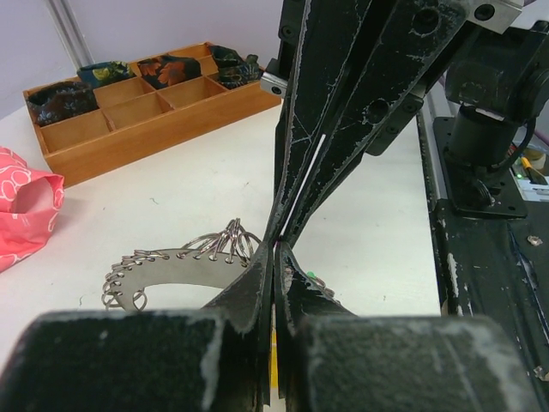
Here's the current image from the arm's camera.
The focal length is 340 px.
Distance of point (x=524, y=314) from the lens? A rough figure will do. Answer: ~26 cm.
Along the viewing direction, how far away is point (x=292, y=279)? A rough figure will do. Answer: ~10 cm.
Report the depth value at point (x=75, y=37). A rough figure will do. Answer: ~72 cm.
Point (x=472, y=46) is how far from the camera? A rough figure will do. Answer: ~31 cm.
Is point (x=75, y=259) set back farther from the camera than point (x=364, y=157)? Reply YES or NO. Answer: NO.
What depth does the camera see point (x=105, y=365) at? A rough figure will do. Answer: ~3 cm.
